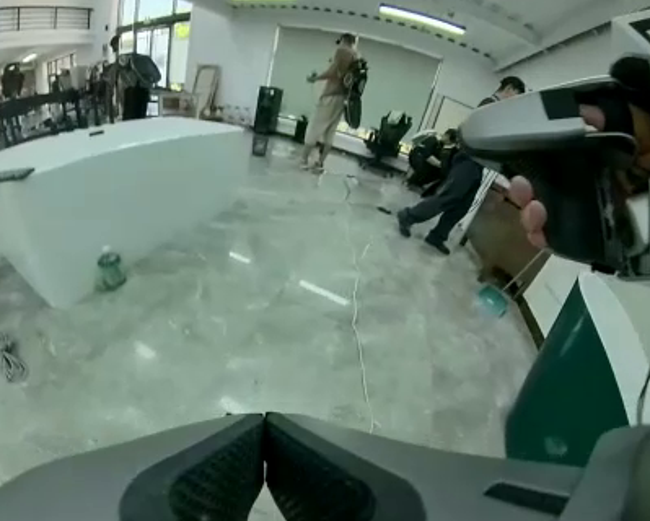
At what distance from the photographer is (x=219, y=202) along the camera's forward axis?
1.578m

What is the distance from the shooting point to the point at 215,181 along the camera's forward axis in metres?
1.456

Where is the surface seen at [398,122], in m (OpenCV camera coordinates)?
(1.485, -2.659, 4.644)

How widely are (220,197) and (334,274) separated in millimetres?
926

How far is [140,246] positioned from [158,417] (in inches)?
32.88

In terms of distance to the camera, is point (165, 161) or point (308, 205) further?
point (308, 205)

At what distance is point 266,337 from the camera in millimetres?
900

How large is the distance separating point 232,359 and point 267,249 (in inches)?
30.32

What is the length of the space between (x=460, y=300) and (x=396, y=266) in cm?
51.7

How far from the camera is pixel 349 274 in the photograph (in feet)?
4.878

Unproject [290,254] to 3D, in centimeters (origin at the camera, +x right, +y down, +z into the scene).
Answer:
(-19.9, -3.6, 145.1)

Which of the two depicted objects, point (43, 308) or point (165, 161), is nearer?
point (43, 308)

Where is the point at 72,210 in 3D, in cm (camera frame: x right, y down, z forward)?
(-85.7, -21.3, 58.3)

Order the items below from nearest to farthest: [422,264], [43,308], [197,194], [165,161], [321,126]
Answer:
[43,308] → [165,161] → [197,194] → [422,264] → [321,126]

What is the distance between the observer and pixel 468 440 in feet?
2.695

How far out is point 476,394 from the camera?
3.419ft

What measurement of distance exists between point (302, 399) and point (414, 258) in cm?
156.8

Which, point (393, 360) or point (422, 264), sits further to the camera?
point (422, 264)

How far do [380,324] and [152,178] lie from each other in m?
1.285

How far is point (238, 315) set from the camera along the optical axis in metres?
0.944

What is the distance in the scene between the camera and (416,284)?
1.671 metres

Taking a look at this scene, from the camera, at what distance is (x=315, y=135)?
10.567 ft

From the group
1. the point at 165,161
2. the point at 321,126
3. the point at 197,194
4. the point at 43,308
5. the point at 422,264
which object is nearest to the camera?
the point at 43,308
